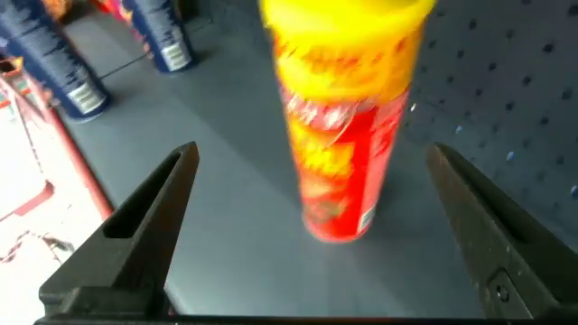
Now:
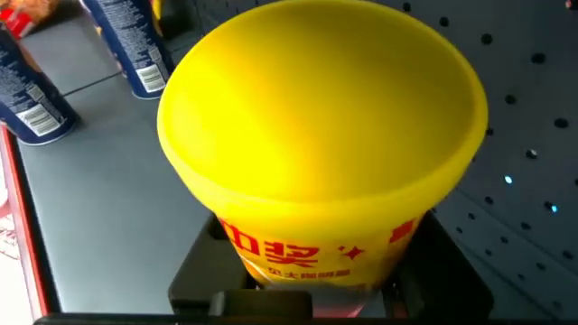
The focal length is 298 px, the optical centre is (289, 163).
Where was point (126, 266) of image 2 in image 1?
hidden
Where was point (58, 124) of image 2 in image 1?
[99, 101]
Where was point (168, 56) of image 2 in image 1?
[187, 36]
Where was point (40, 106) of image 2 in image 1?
[86, 84]
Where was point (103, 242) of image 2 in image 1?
hidden
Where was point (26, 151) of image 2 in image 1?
[77, 127]
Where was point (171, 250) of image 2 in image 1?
[215, 186]
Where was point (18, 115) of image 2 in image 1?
[69, 94]
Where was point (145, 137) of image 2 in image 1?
[177, 106]
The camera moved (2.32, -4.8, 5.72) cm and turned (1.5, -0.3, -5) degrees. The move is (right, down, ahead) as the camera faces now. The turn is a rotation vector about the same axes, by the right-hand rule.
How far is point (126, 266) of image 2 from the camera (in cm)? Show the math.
Same point in image 1: hidden, so can't triangulate
Depth ≈ 24.3 cm
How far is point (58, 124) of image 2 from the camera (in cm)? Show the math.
Same point in image 1: (99, 101)
Lens distortion: small
With the camera's turn undone = (99, 101) rotated by (-1.5, 0.3, 5) degrees = (108, 93)
Shift in x = 108 - 58 = 50 px
Pixels from centre = 108 - 289 = -181 px
Depth = (focal length · move right - pixels from centre · move ahead) / shift = (298 · 2.32 - (-181) · 5.72) / 50 = (691.36 - (-1035.32)) / 50 = 1726.68 / 50 = 34.5 cm
